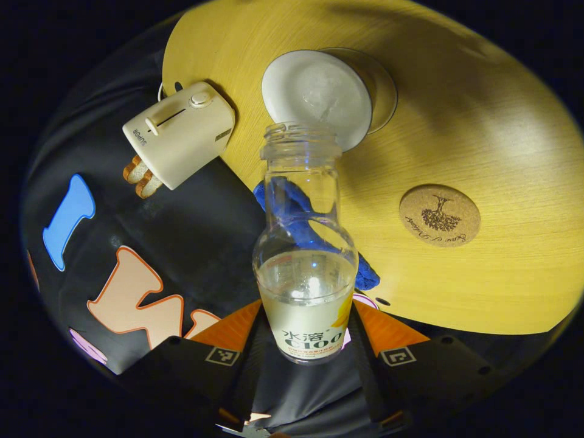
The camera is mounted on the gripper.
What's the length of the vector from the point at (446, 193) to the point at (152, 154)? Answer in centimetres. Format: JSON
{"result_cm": 33.9}
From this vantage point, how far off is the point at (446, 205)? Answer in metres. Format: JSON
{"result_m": 0.148}
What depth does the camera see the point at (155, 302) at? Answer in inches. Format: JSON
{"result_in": 12.8}
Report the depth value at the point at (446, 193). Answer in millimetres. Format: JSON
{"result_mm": 140}
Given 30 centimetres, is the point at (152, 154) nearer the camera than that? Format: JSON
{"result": true}
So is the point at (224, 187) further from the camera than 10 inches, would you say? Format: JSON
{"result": true}
